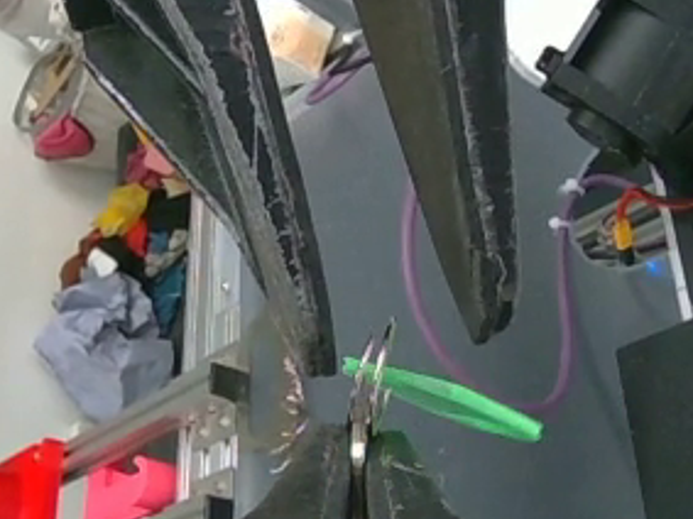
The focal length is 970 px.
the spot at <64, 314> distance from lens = 247 cm
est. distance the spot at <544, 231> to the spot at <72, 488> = 61 cm
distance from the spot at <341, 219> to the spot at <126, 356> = 170 cm
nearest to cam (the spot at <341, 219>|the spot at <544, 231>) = the spot at <544, 231>
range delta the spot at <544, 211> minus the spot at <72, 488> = -36 cm
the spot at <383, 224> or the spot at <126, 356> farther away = the spot at <126, 356>
